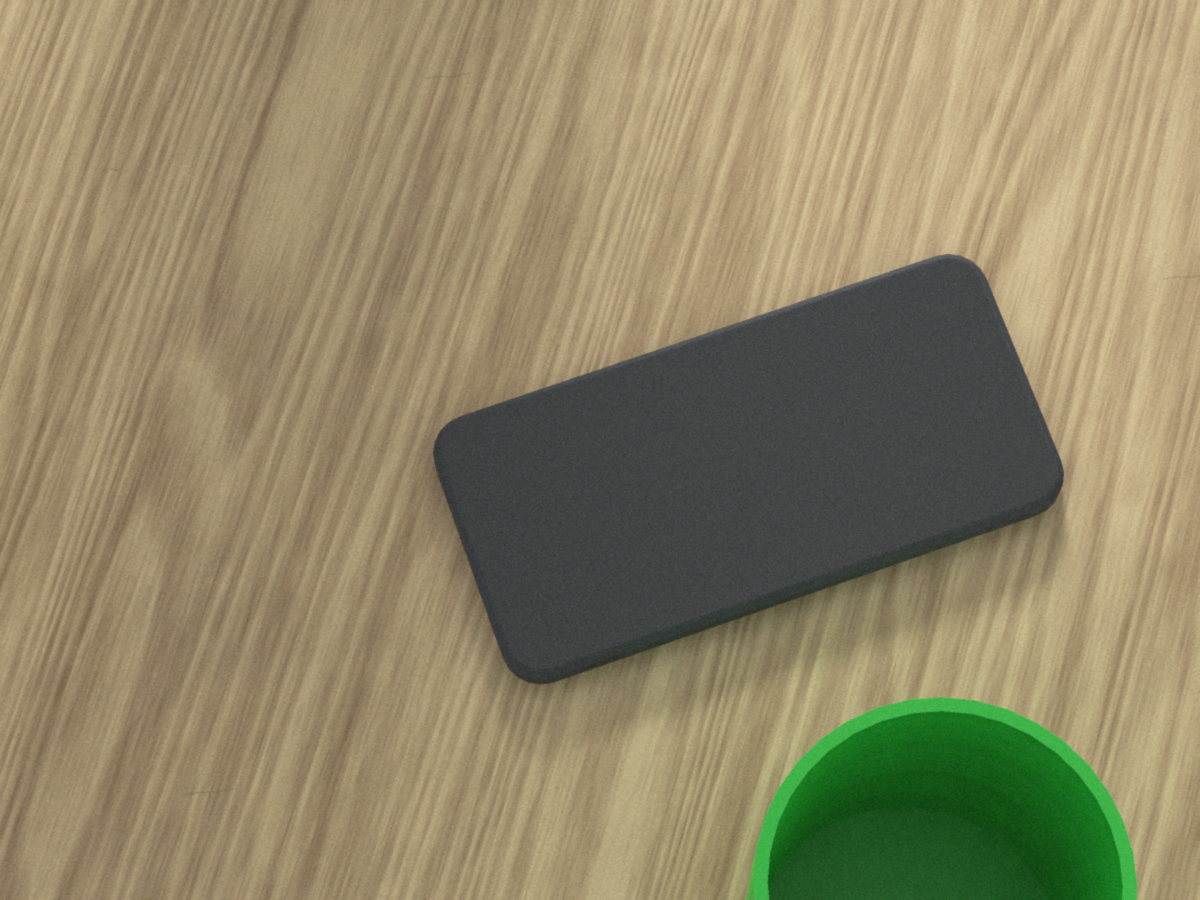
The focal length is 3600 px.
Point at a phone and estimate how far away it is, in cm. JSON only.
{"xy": [746, 468], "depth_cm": 87.0}
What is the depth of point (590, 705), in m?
0.861
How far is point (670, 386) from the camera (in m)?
0.876
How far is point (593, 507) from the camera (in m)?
0.867
